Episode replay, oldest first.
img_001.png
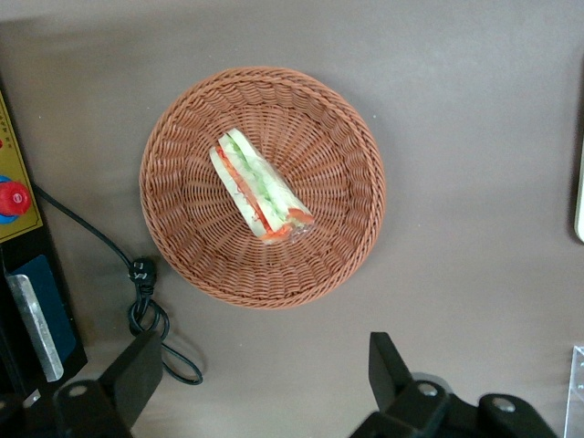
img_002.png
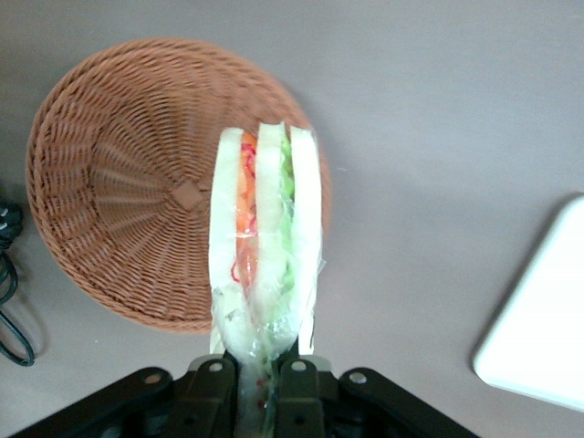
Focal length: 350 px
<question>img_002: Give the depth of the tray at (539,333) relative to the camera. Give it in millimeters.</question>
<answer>440 mm</answer>
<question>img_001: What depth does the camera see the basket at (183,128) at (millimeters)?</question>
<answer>416 mm</answer>
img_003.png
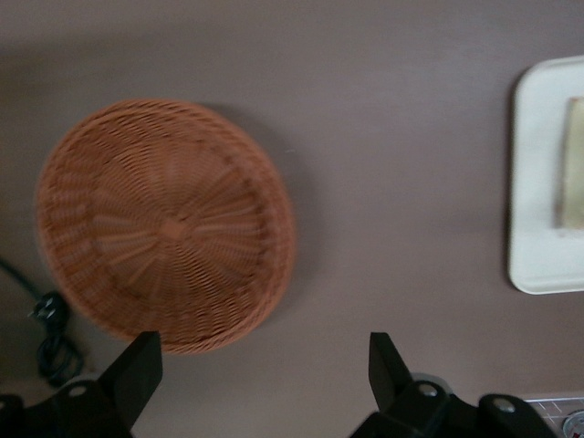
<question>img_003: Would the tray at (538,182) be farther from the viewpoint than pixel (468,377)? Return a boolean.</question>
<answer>false</answer>
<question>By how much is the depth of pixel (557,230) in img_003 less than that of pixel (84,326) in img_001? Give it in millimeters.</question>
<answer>135 mm</answer>
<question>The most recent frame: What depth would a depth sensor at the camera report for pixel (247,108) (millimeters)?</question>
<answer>400 mm</answer>
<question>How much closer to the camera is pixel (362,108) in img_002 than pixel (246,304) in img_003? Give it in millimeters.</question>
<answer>59 mm</answer>
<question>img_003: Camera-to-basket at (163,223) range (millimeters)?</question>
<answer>429 mm</answer>
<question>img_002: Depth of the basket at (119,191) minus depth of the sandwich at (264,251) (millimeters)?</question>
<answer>251 mm</answer>
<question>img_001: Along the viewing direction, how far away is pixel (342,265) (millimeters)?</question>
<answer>441 mm</answer>
